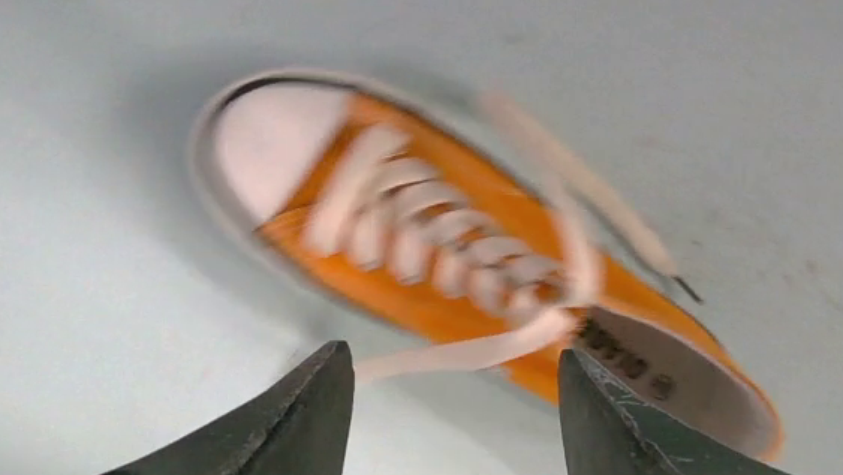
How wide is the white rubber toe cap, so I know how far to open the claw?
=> I'd put it at 4.0 cm.
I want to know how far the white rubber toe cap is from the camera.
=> About 23.9 cm from the camera.
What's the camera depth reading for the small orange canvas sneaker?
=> It's about 23.1 cm away.
